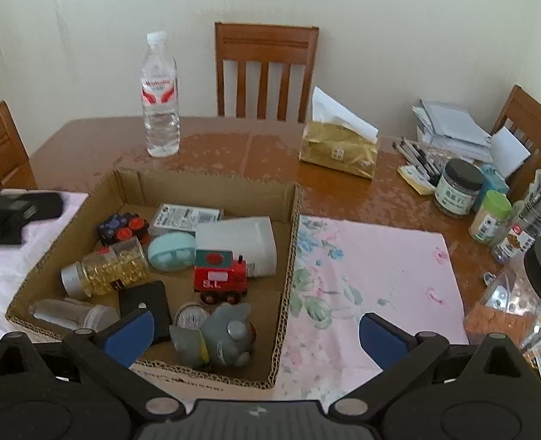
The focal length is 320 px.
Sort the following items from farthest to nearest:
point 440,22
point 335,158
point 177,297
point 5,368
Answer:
point 440,22 → point 335,158 → point 177,297 → point 5,368

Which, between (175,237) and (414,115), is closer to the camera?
(175,237)

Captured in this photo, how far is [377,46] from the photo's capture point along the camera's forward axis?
3.560 ft

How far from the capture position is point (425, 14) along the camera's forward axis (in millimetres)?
960

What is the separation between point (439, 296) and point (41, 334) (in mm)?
433

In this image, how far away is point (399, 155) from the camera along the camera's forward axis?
0.607m

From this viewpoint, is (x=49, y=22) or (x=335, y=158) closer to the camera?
(x=335, y=158)

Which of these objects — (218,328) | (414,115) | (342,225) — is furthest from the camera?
(414,115)

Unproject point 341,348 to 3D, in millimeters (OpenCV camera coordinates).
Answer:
(73, 130, 303)

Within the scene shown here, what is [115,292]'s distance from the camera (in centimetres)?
31.2

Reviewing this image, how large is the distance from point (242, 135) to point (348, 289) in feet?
1.264

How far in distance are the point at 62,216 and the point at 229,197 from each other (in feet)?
0.863

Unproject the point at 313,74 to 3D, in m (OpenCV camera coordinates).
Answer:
(0.175, -0.586, 1.192)

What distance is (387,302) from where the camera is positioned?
347 millimetres

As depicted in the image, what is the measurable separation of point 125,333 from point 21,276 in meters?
0.354

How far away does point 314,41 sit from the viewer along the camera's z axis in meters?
1.052

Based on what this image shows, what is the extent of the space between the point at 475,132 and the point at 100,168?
1242 mm

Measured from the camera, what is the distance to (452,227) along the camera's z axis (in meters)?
0.456

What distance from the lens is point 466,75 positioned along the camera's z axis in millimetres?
1101

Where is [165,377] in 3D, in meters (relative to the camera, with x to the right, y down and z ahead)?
(-0.078, 0.117, 0.208)

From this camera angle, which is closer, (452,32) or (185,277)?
(185,277)

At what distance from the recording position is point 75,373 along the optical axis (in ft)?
0.241

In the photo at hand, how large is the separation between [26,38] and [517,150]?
2.218 m
